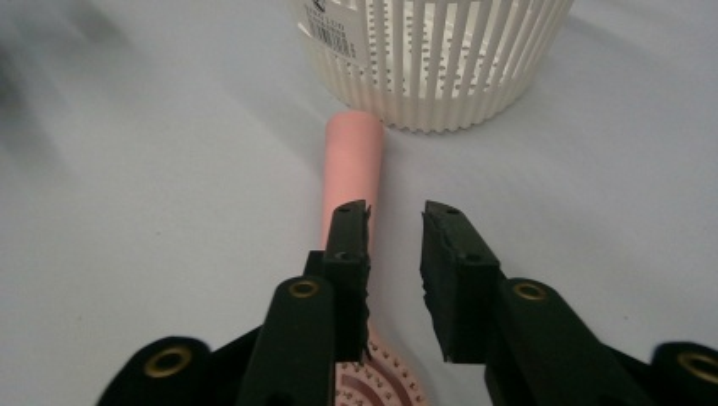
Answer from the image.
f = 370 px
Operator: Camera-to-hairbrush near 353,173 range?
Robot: 16.6 centimeters.
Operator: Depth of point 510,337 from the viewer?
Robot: 6.2 centimeters.
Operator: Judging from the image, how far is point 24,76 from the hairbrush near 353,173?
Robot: 27.5 centimeters.
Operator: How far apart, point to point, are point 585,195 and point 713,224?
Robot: 5.4 centimeters.
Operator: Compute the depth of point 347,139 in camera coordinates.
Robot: 17.4 centimeters.
